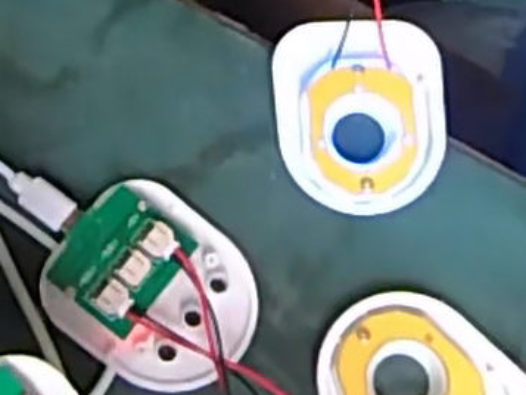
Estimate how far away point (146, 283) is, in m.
0.280
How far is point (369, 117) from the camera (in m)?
0.297
